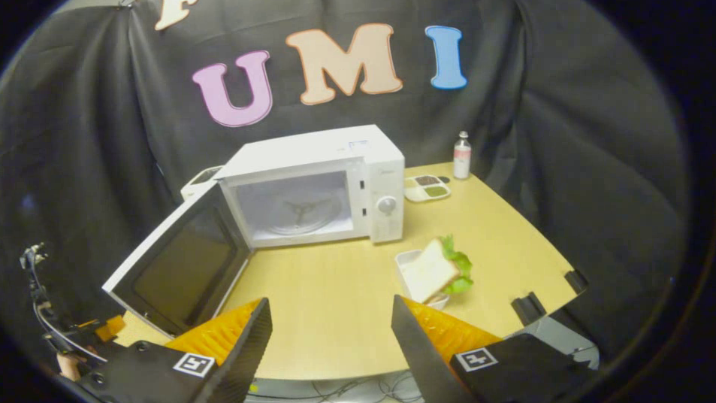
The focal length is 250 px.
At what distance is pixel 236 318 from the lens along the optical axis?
0.10 m

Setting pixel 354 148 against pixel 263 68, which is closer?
pixel 354 148

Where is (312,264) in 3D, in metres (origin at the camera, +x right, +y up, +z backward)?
(-0.111, -0.177, -0.570)

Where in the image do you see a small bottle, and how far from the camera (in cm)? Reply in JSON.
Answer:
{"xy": [461, 156], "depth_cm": 83.4}

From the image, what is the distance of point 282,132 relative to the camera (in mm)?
823

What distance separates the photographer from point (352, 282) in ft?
1.68

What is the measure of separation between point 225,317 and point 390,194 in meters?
0.46

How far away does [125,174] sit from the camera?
0.58 m

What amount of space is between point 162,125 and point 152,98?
13.7cm

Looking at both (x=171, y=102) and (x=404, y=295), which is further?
(x=171, y=102)

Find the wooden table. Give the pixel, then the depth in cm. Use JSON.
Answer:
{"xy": [327, 302], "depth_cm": 46.3}

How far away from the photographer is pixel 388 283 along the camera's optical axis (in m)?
0.50

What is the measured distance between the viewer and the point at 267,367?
31.9cm

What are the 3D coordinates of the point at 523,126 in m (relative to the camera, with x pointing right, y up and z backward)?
(0.838, 0.412, -0.936)

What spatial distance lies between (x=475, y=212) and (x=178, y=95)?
1131mm

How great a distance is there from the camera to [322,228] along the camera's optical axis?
2.051ft

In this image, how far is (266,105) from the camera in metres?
0.74

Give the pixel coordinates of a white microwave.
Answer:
(312, 181)

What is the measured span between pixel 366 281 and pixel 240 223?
34.7cm

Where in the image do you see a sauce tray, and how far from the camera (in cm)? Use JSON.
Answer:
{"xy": [426, 186], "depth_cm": 84.6}
